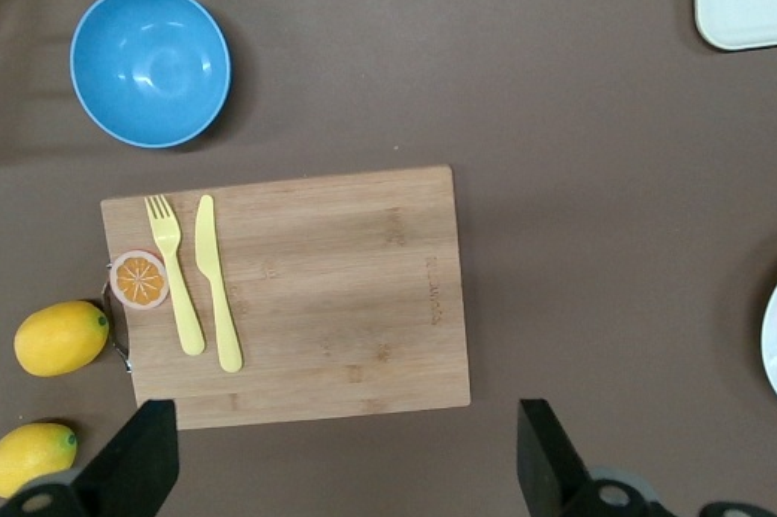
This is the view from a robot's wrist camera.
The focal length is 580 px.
For a close-range photo scan at the same distance, which of the orange at (136, 276) or the cutting board at (342, 262) would take fewer shots to cover completely? the orange
Suppose the robot's fingers can barely span the orange at (136, 276). Would they span the cutting board at (342, 262)? no
For the shortest reach from an image edge to the orange at (136, 276), should the arm enter from the right or left edge? left
If I push the orange at (136, 276) from its right side, will it move toward the centre or away from the centre of the photo? away from the centre
